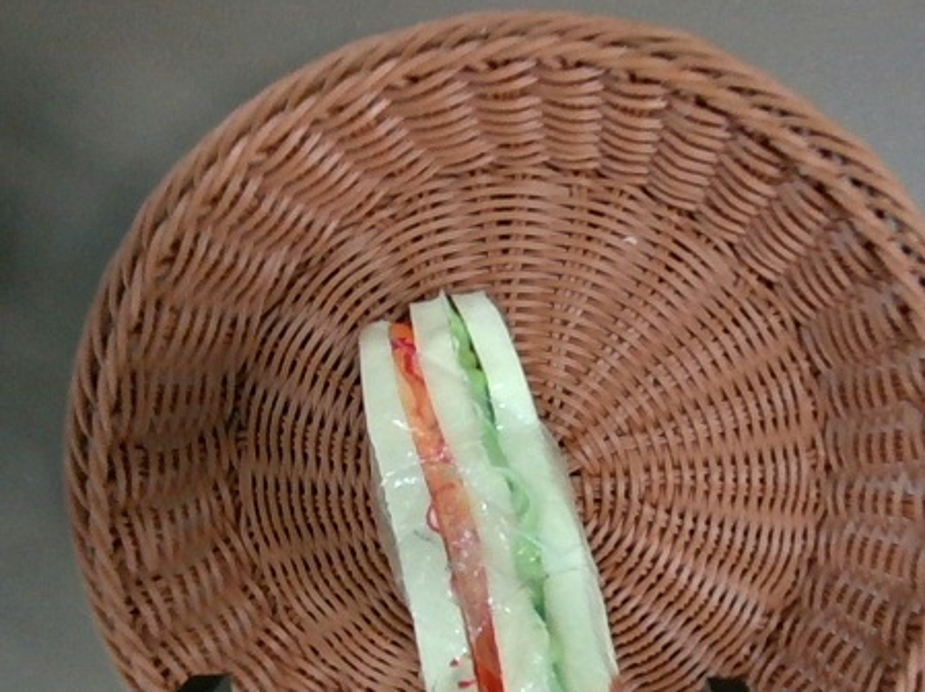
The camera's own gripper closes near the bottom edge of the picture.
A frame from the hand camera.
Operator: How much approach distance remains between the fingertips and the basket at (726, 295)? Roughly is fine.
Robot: about 129 mm
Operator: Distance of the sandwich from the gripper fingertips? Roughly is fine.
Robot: about 49 mm
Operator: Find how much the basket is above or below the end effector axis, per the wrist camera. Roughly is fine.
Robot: up: 81 mm
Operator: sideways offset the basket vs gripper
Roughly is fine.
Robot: right: 80 mm
